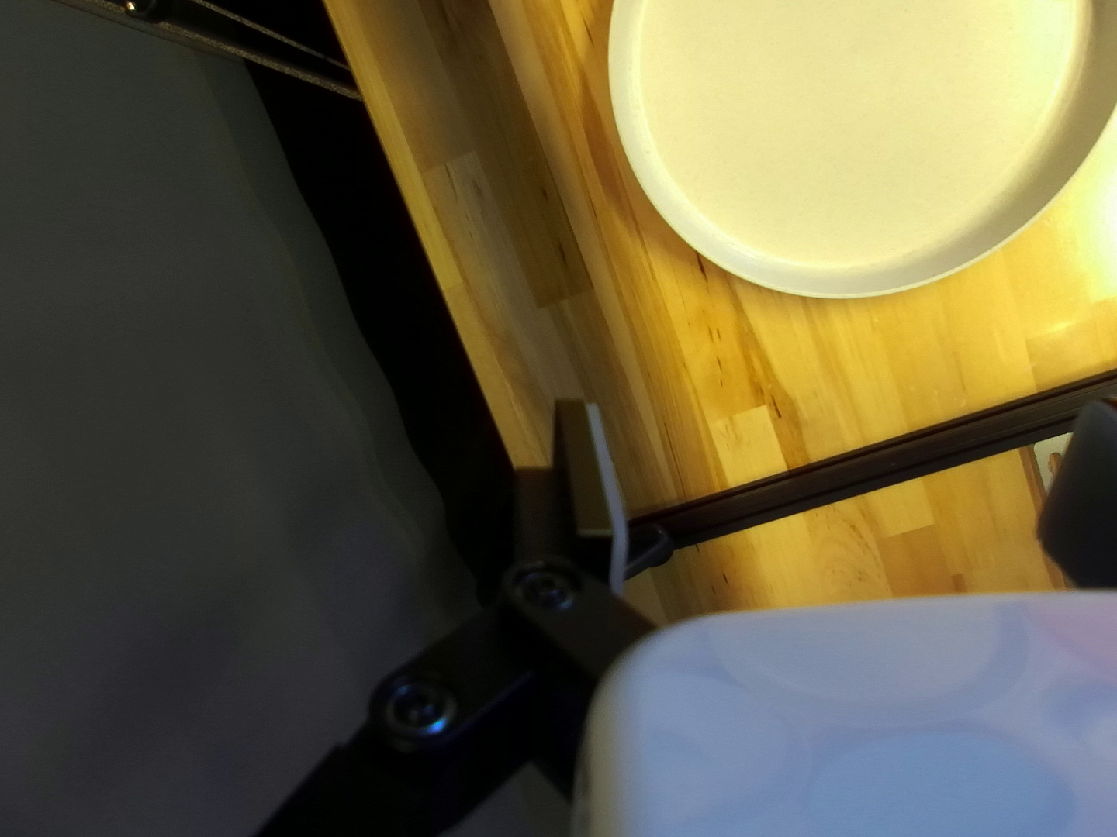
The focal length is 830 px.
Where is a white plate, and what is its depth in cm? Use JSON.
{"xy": [831, 140], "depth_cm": 43.3}
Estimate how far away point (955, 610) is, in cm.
7.9
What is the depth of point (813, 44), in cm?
42.2
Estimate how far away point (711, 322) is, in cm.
47.3
